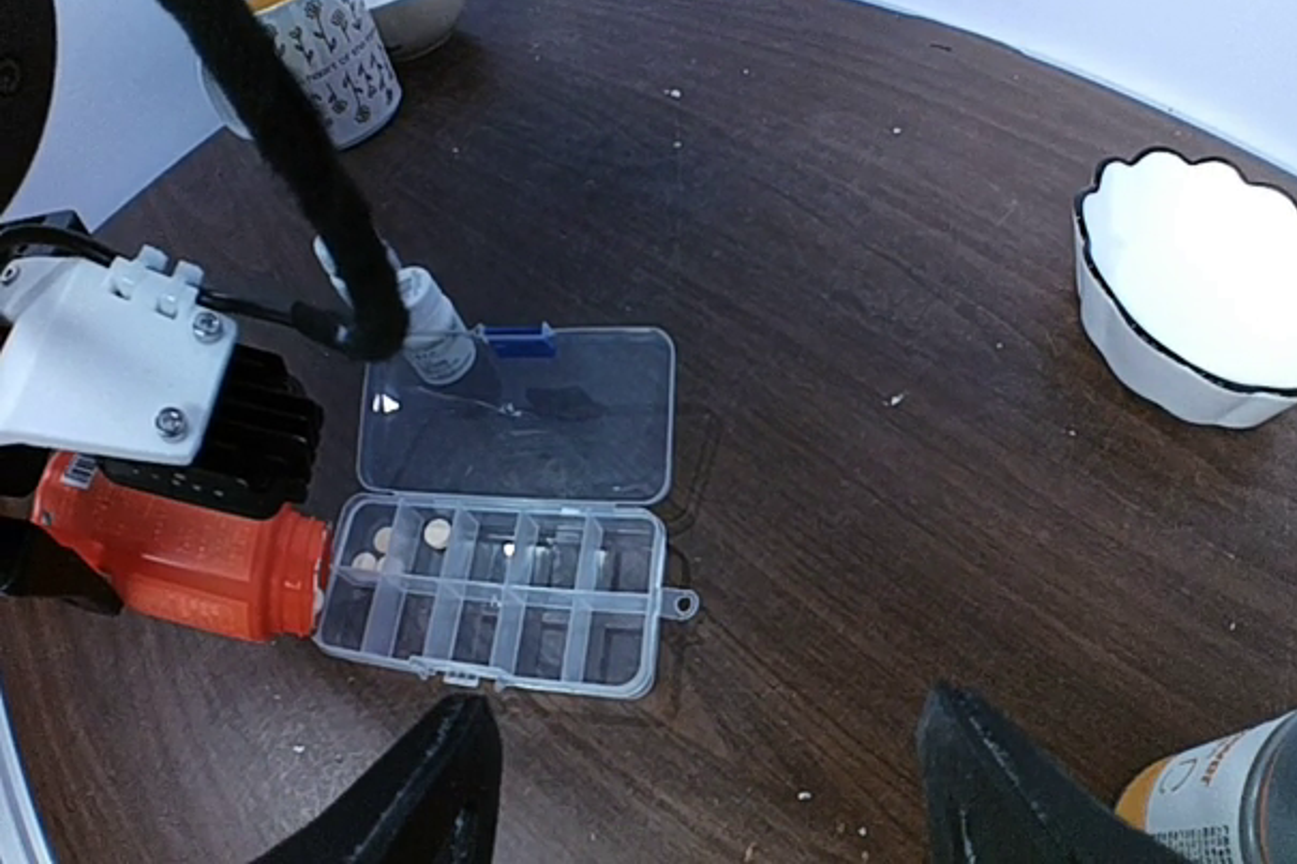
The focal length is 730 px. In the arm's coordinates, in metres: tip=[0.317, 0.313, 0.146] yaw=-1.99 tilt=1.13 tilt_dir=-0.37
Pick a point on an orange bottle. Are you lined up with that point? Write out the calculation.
Orange bottle: pixel (217, 573)
Going straight down, the gripper lands at: (760, 803)
Offset right in the picture ≈ -0.159 m
Offset up in the picture ≈ 0.050 m
Picture right, in the arm's axes = (cos(yaw), sin(yaw)) = (cos(-1.99), sin(-1.99)) = (-0.407, -0.913)
Picture up, in the arm's axes = (-sin(yaw), cos(yaw)) = (0.913, -0.407)
Move = offset right × picture right + offset up × picture up = -0.159 × (-0.407, -0.913) + 0.050 × (0.913, -0.407) = (0.110, 0.125) m
Target = tip + move = (0.317, 0.313) + (0.110, 0.125) = (0.427, 0.438) m
Distance to move = √(0.110² + 0.125²) = 0.167 m
Lined up (within 0.02 m)? 0.167 ≥ 0.02, so no
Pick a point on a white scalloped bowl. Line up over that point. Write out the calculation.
White scalloped bowl: pixel (1223, 311)
Going straight down, the gripper lands at: (760, 803)
Offset right in the picture ≈ 0.227 m
Offset up in the picture ≈ 0.168 m
Picture right, in the arm's axes = (cos(yaw), sin(yaw)) = (cos(-1.99), sin(-1.99)) = (-0.407, -0.913)
Picture up, in the arm's axes = (-sin(yaw), cos(yaw)) = (0.913, -0.407)
Move = offset right × picture right + offset up × picture up = 0.227 × (-0.407, -0.913) + 0.168 × (0.913, -0.407) = (0.061, -0.276) m
Target = tip + move = (0.317, 0.313) + (0.061, -0.276) = (0.378, 0.037) m
Distance to move = √(0.061² + (-0.276)²) = 0.283 m
Lined up before the move (within 0.02 m)? 0.283 ≥ 0.02, so no
